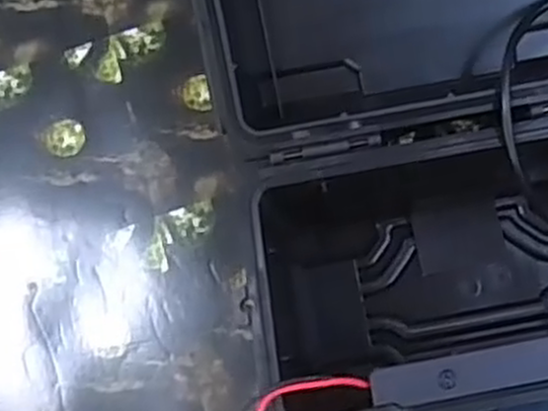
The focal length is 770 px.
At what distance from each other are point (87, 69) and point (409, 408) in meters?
0.247

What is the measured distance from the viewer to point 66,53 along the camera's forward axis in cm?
41.6

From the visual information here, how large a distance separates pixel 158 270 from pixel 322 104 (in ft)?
0.408

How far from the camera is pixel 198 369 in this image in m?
0.372

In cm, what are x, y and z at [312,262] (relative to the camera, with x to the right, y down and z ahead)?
(1.9, 2.5, 35.7)

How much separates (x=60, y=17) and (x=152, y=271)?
0.489 feet

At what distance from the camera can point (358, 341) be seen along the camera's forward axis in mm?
349

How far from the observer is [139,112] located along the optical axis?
0.403 m

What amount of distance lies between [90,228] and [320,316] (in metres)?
0.126

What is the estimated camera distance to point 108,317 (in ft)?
1.266

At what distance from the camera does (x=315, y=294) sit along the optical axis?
35.4 centimetres

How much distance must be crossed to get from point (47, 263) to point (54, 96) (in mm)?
87

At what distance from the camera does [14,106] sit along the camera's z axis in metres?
0.415

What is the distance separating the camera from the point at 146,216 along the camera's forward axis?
1.285 ft

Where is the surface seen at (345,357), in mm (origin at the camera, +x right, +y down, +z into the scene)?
(32, 66, 347)

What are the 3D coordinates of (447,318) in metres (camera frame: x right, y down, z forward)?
(0.080, 0.051, 0.349)

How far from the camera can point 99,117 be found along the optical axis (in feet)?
1.334
